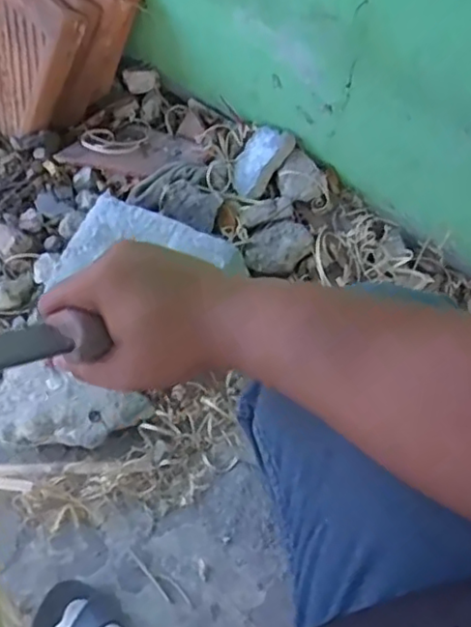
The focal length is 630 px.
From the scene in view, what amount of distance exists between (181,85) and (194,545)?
0.67 meters

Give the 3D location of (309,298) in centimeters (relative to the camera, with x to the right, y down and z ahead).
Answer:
(4.0, -0.8, 33.3)

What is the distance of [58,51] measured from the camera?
860 millimetres

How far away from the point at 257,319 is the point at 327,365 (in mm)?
45

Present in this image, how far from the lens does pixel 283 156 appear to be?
86.8 cm

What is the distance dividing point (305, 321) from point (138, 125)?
28.91 inches

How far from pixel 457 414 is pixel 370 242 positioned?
22.95 inches

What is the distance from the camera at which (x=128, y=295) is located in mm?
347

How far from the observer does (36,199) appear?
94.4 centimetres

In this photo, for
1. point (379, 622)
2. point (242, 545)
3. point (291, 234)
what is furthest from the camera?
point (291, 234)

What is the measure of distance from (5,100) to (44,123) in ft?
0.21

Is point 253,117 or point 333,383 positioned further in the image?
point 253,117

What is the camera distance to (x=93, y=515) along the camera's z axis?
2.524 ft

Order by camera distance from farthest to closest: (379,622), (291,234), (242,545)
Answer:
(291,234), (242,545), (379,622)

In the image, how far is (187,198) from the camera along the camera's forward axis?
2.881 ft

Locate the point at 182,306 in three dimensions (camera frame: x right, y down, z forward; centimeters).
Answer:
(-3.0, -0.4, 34.9)

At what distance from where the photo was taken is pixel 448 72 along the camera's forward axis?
0.64 meters

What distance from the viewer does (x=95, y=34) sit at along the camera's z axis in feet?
2.88

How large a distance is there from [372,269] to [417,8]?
336 millimetres

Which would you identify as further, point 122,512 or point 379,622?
point 122,512

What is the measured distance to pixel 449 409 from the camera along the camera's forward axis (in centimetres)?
30.2

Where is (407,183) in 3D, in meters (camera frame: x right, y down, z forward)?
(0.214, -0.162, 0.771)

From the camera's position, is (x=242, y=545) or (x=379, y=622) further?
(x=242, y=545)
